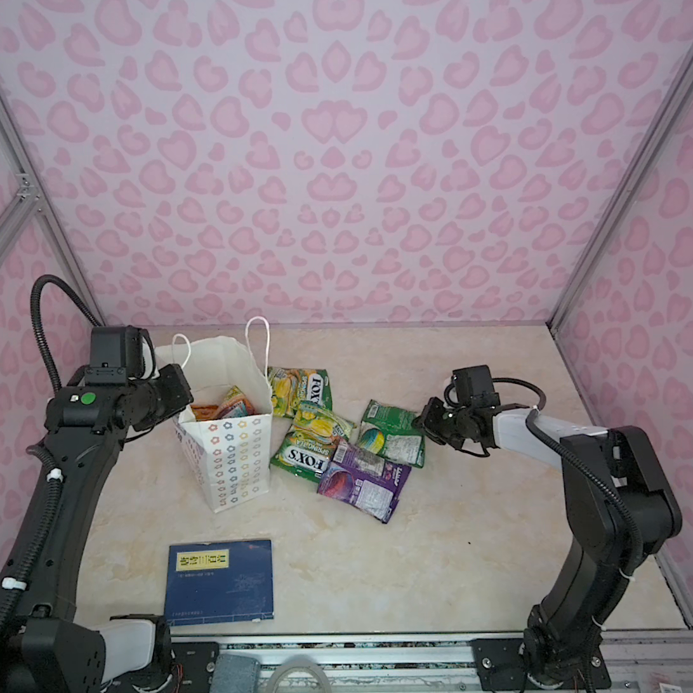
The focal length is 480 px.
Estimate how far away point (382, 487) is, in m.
0.918
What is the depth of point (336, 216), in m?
1.034
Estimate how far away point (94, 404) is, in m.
0.509
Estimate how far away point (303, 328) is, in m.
1.226
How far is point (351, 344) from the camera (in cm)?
120.5
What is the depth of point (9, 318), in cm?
90.0
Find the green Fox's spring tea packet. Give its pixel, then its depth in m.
(305, 451), 0.973 m
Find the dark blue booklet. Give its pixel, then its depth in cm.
(230, 572), 83.4 cm
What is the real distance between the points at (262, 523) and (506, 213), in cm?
82.8
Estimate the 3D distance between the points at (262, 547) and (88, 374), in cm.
46.2
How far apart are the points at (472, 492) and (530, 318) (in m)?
0.568
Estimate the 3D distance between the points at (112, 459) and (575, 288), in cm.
112.3
